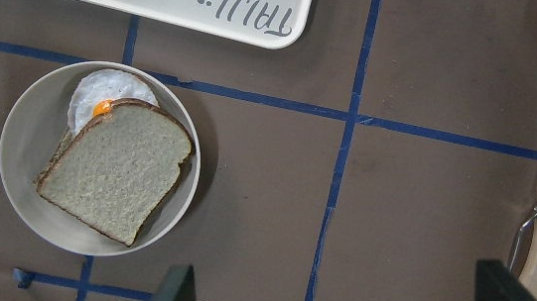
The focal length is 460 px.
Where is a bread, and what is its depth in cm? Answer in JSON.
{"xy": [118, 168], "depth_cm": 46.0}
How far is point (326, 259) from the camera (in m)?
0.508
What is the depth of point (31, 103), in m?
0.462
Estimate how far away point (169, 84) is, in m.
0.490
